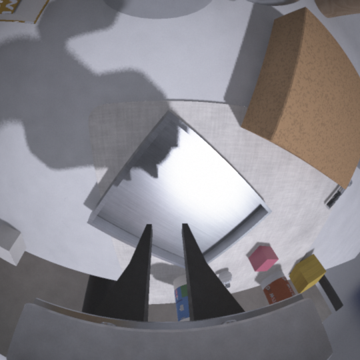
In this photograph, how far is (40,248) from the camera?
0.152 meters

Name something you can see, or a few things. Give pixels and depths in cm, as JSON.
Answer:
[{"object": "cube", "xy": [9, 244], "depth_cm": 11.3}, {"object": "bolt", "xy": [225, 278], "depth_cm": 19.8}, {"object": "box", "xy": [310, 98], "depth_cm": 7.5}, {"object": "block", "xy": [263, 259], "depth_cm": 18.0}, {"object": "tray", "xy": [178, 196], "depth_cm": 13.5}]

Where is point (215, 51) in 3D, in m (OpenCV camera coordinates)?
(0.027, -0.089, 0.093)

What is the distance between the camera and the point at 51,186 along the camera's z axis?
0.119 metres

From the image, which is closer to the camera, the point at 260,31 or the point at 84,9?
the point at 84,9

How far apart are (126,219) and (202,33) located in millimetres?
158

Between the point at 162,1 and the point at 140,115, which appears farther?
the point at 140,115

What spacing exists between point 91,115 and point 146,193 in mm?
72

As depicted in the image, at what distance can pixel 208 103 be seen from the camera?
0.108 metres

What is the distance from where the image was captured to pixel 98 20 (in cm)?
6.8

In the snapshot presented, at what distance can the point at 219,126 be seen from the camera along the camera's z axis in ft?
0.382

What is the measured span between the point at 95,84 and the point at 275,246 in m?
0.277

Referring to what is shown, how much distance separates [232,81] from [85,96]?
0.342 ft

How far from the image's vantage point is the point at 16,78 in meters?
0.071

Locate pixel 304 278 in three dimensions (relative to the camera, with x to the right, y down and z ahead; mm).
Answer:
(250, 192, 232)

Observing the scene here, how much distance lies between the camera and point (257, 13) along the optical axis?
0.077m

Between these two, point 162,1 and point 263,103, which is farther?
point 263,103

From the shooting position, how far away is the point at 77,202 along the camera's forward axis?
130 millimetres
